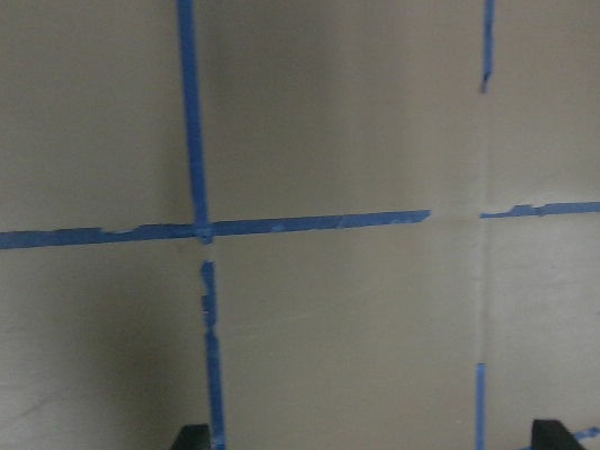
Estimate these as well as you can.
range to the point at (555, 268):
43.9 centimetres.
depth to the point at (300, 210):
37.7 centimetres.
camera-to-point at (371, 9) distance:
37.2 centimetres.
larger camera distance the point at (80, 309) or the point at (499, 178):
The point at (499, 178).
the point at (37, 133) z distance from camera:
33.1 centimetres.
